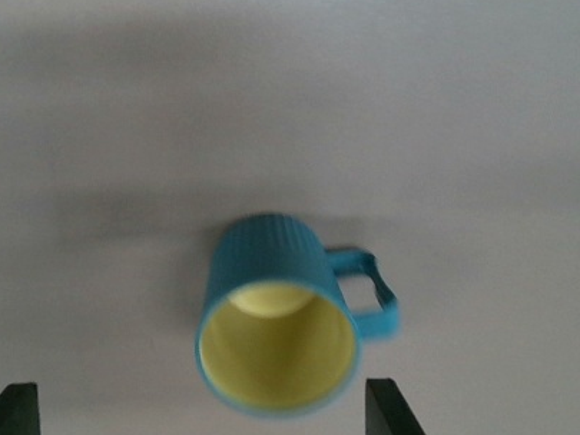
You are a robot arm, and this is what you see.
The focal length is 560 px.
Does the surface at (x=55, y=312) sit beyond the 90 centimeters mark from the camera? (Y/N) N.
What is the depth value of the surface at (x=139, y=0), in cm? 30.3
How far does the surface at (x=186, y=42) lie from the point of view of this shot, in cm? 31.4
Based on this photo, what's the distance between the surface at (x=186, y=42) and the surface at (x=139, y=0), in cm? 3.5
